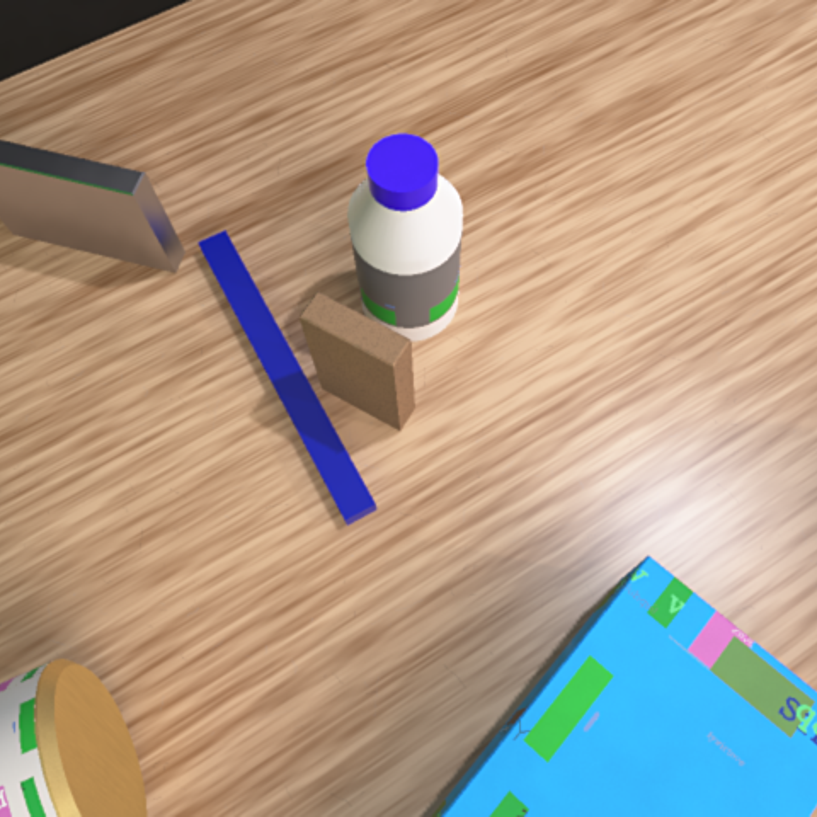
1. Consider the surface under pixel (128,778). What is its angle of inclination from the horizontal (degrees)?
90°
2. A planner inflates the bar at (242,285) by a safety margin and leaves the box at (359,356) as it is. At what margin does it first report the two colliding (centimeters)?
0.5 centimetres
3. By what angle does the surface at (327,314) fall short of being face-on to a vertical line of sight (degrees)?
0°
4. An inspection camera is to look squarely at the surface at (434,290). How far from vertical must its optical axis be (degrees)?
90°
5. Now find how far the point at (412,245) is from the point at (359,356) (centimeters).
5.4 centimetres
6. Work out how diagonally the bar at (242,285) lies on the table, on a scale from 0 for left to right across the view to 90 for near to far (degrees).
61°
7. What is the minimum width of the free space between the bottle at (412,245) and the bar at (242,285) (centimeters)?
4.4 centimetres
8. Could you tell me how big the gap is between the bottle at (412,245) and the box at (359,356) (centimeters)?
2.8 centimetres
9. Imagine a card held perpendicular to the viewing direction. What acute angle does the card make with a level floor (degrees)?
22°
